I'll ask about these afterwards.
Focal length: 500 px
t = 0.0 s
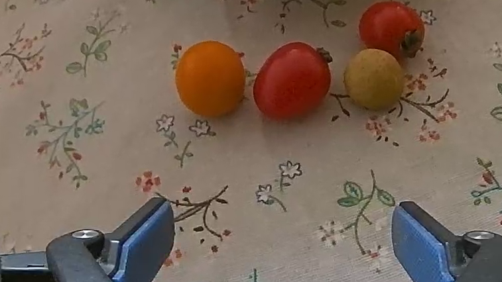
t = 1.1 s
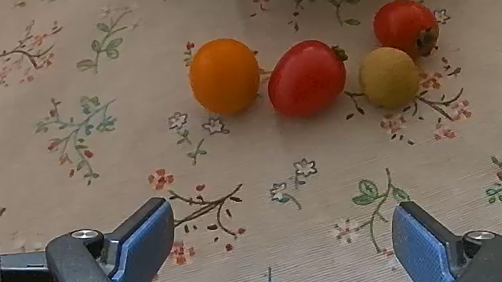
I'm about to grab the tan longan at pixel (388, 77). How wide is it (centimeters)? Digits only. 2.7
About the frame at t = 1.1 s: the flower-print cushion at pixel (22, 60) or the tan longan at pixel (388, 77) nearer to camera tan longan
